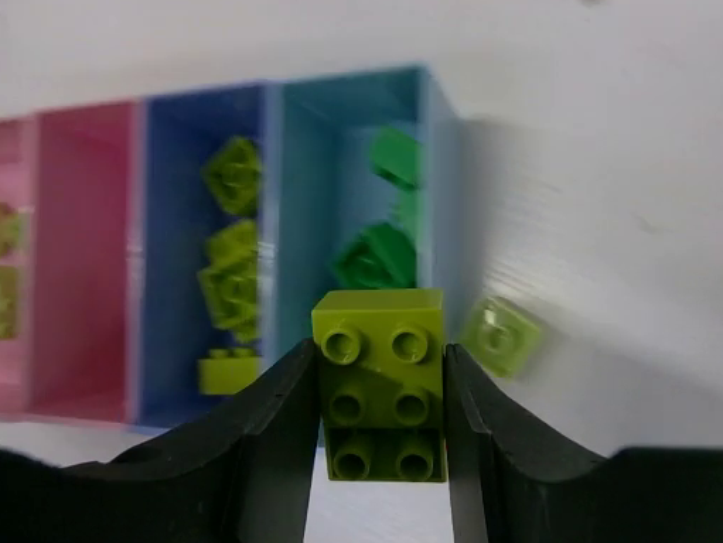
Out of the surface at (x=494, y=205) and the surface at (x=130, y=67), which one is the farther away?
The surface at (x=130, y=67)
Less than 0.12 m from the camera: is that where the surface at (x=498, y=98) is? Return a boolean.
False
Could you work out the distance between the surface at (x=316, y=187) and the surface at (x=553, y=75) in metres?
0.135 m
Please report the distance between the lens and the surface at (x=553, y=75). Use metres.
0.279 m
